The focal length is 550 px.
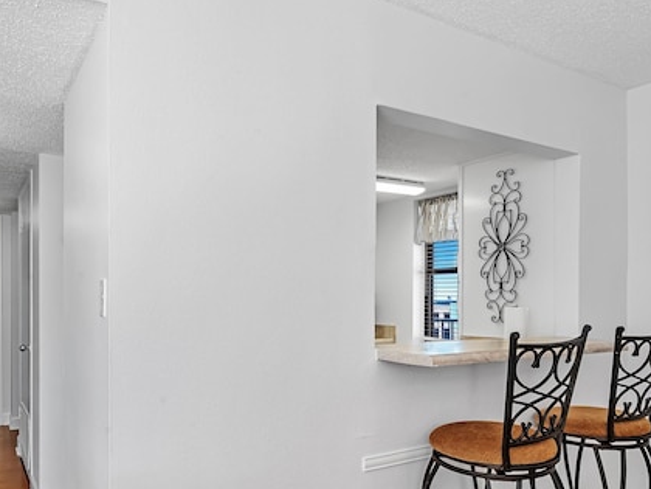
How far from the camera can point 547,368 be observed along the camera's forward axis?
2.80m

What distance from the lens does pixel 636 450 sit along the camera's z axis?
3268 millimetres

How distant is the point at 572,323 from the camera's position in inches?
120

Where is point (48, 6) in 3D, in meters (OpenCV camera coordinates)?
(-0.87, -0.74, 1.68)

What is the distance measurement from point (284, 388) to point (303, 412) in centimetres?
12

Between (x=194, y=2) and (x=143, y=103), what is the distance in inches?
15.8

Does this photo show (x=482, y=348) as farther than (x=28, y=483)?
No

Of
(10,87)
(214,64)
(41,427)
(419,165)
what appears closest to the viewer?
(214,64)

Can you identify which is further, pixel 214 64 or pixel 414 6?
pixel 414 6

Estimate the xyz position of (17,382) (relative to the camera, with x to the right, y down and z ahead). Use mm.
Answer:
(-2817, 1262, 4695)

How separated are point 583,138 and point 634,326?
3.62 feet

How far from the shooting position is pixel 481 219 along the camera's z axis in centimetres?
381

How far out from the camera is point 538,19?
252 cm

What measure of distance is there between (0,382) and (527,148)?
5.33 meters

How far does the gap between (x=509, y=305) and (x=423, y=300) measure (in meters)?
2.39

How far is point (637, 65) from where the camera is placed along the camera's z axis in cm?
309

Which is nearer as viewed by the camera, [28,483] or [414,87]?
[414,87]

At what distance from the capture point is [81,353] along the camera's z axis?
2.04 meters

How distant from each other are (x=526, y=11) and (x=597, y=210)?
4.13 feet

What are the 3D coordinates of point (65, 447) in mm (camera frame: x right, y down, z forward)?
(-1216, 952, 2410)

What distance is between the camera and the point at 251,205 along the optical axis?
1.91 metres

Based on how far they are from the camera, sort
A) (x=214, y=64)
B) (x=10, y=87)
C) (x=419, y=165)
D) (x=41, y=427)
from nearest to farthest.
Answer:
(x=214, y=64) → (x=10, y=87) → (x=41, y=427) → (x=419, y=165)

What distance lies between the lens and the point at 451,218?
17.9 ft
